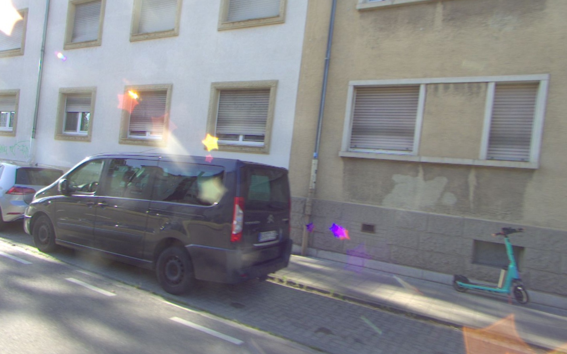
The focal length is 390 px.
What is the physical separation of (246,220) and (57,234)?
3712 mm

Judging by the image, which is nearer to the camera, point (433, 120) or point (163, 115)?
point (433, 120)

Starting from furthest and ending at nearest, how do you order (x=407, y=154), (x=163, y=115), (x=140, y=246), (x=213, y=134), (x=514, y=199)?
1. (x=163, y=115)
2. (x=213, y=134)
3. (x=407, y=154)
4. (x=514, y=199)
5. (x=140, y=246)

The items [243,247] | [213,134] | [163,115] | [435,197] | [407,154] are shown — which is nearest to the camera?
[243,247]

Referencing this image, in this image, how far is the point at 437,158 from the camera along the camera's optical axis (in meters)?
7.86

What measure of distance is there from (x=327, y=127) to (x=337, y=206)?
1766 millimetres

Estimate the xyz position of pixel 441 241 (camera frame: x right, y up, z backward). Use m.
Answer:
(3.03, -1.20, -7.73)

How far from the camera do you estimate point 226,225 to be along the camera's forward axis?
4971 millimetres

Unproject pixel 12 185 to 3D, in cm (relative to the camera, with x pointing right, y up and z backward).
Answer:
(-566, -16, -785)

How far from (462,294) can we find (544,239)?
5.34 feet

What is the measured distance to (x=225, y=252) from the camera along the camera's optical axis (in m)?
4.92

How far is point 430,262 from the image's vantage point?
25.5 ft

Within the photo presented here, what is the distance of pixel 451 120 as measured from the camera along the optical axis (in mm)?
7934

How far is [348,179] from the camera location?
8.72 metres

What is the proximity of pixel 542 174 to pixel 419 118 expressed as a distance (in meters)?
2.32

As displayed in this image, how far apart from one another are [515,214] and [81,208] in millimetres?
7557

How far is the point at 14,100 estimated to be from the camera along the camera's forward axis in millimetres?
15383

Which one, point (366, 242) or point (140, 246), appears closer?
point (140, 246)

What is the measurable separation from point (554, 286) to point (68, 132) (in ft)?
47.3

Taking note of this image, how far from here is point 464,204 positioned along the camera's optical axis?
7.67 meters

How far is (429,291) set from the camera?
6.87 metres

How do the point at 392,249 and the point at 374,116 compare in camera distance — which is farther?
the point at 374,116

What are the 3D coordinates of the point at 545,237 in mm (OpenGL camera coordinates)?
(4481, -1018, -7007)
